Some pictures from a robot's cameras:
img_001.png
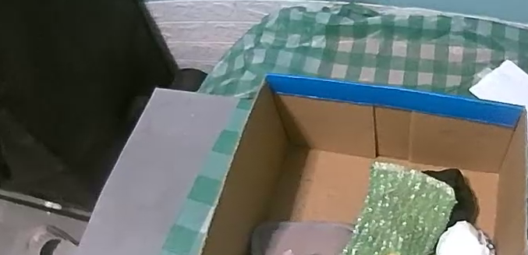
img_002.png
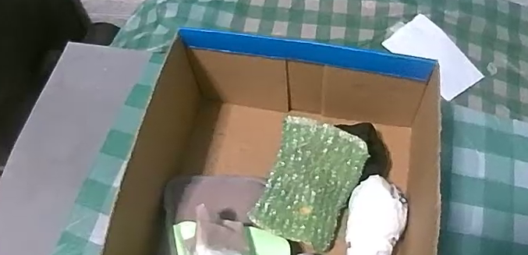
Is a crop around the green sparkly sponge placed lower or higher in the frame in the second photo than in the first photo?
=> higher
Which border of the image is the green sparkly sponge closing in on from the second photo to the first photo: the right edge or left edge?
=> right edge
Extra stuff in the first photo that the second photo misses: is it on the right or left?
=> left
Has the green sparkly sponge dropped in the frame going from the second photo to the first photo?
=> yes
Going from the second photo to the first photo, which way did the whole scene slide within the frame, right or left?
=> right
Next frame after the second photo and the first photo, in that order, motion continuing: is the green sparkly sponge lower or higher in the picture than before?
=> lower
